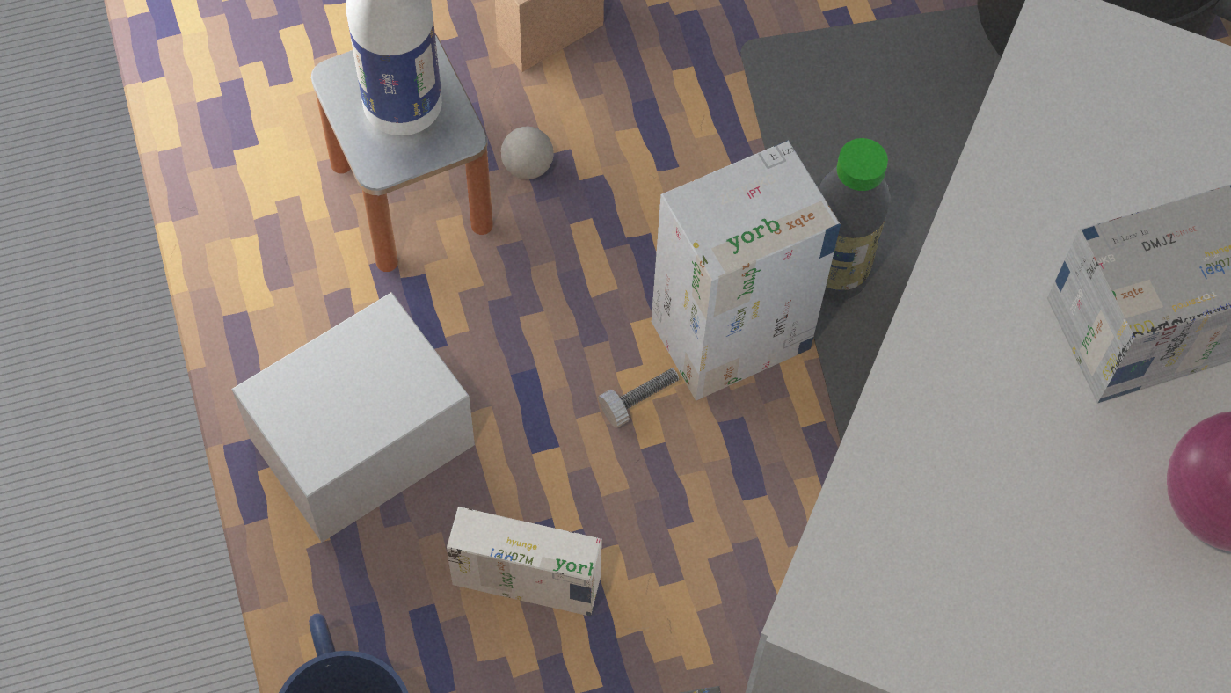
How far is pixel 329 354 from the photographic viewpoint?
124.5 cm

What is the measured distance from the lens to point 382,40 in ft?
3.872

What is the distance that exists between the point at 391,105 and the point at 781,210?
0.252m

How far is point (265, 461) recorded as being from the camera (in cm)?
129.5

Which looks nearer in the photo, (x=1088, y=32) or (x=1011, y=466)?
(x=1011, y=466)

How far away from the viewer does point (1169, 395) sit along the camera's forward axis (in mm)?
1031

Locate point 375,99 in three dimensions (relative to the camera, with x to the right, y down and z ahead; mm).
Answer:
(-149, -153, 1244)

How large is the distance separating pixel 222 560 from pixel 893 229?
89.1 cm

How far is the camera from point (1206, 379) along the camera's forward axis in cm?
103.6

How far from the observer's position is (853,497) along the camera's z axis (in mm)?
1004

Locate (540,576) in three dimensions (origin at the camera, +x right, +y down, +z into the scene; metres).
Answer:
(-0.045, 0.138, 1.210)

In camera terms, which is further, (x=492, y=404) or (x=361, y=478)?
(x=492, y=404)

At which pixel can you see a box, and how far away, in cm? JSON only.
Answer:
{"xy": [356, 416], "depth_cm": 122.7}

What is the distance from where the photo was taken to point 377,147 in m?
1.271

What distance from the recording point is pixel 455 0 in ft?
4.780

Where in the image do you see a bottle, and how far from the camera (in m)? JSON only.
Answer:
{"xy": [856, 215], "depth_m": 1.255}

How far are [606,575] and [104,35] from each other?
124.1cm

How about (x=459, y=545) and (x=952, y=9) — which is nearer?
(x=459, y=545)

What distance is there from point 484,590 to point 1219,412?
47.0 cm
